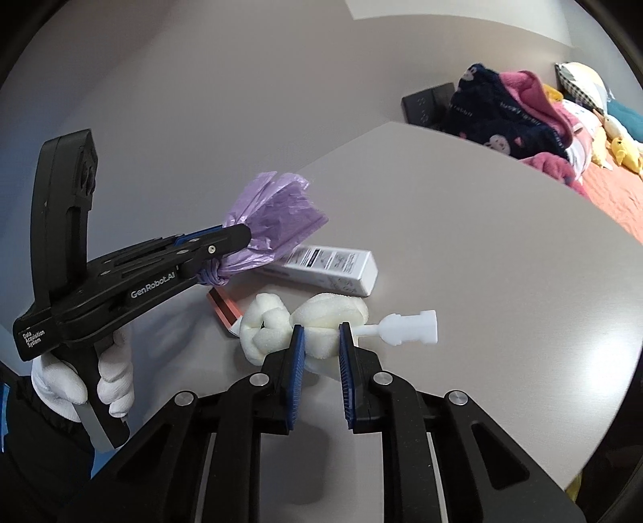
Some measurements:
In camera coordinates, the spot at pixel (136, 254) has a depth of 141 mm.
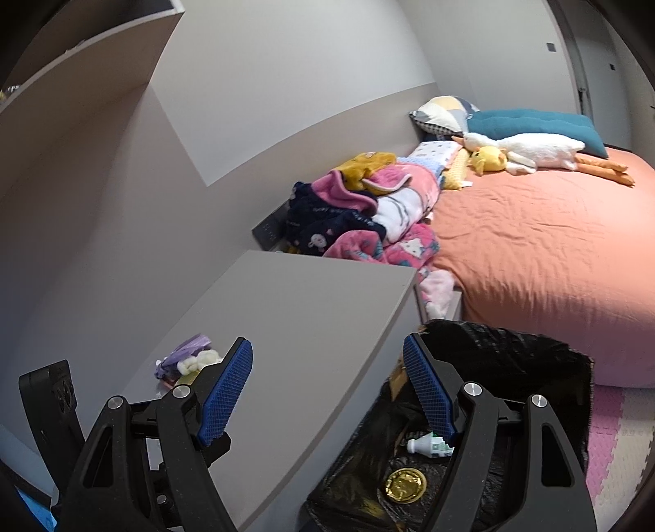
In camera coordinates, the spot at pixel (241, 361) has a depth of 104 mm.
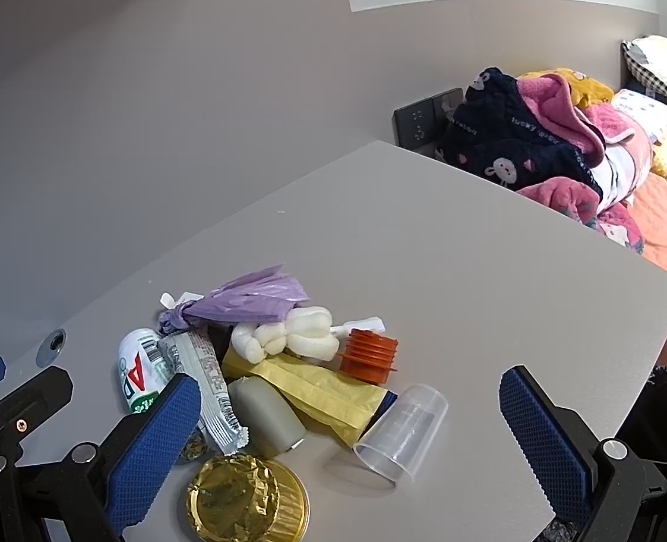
In camera coordinates, the spot at pixel (326, 293) has a depth of 345 mm.
